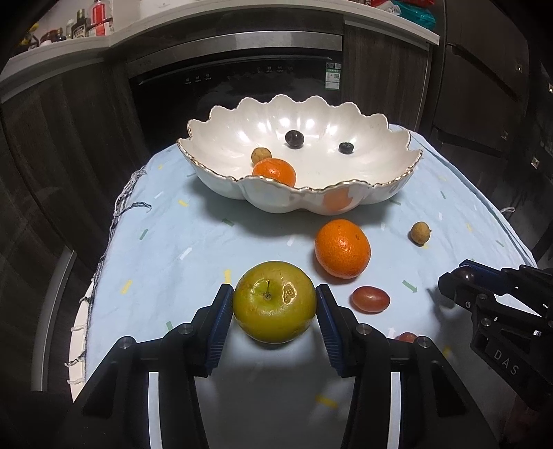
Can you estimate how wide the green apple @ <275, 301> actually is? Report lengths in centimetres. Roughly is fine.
4 cm
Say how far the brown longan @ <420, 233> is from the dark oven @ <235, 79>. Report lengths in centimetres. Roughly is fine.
54 cm
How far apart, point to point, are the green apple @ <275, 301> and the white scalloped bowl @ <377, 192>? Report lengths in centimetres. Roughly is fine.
12 cm
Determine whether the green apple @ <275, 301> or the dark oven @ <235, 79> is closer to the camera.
the green apple
